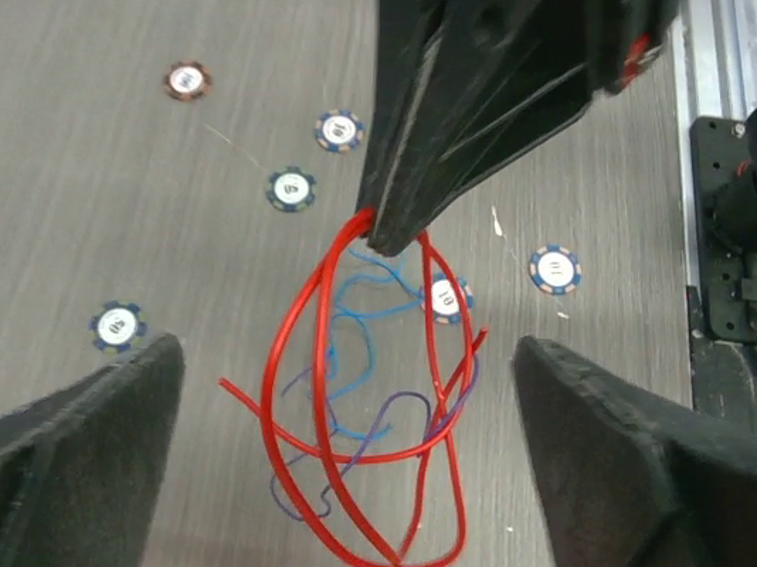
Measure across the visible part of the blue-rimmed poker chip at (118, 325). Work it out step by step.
Real size: about 3.6 cm
Endpoints: (94, 334), (142, 317)
Size in the image = sqrt((142 - 94)^2 + (334 - 317)^2) = 51 px
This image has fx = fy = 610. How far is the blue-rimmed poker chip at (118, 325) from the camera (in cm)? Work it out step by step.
Depth = focal length * real size / size in the image = 610 * 3.6 / 51 = 43.1 cm
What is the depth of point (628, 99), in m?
0.541
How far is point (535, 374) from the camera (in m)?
0.132
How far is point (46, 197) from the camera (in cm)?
48.3
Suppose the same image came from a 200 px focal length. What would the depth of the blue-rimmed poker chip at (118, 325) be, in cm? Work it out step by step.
Depth = focal length * real size / size in the image = 200 * 3.6 / 51 = 14.1 cm
